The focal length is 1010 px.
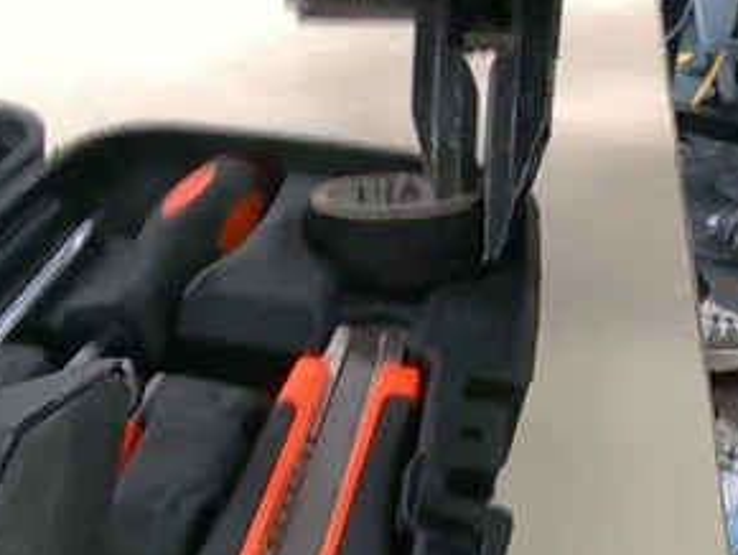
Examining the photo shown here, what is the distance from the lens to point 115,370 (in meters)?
0.102

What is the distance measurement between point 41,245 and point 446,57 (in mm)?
118

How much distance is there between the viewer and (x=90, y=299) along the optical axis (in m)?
0.234

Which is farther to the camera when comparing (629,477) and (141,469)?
(629,477)

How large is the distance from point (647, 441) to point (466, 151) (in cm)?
9.0

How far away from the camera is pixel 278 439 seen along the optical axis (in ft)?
0.666

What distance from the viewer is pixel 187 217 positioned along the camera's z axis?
0.876 ft

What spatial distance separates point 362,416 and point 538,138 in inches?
3.60

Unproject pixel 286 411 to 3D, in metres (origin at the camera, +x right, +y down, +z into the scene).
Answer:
(-0.017, 0.028, 0.209)

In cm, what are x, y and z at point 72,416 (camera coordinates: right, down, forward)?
(-2.5, 1.2, 8.6)

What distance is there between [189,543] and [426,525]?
0.044 m

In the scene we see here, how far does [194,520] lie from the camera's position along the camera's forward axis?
0.601 ft

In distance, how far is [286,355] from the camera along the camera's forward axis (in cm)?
23.2

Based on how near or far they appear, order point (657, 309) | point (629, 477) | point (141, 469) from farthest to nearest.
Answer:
point (657, 309) → point (629, 477) → point (141, 469)

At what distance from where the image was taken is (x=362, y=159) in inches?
11.68

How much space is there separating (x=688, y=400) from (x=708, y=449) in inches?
0.69

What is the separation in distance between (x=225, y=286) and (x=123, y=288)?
24 millimetres

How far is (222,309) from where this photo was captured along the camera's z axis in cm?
23.6

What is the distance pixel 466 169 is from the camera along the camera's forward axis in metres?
0.269

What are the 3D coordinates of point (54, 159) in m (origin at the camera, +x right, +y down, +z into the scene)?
(-0.090, -0.034, 0.293)

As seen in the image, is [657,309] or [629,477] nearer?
[629,477]

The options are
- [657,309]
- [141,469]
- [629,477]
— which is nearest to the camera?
[141,469]
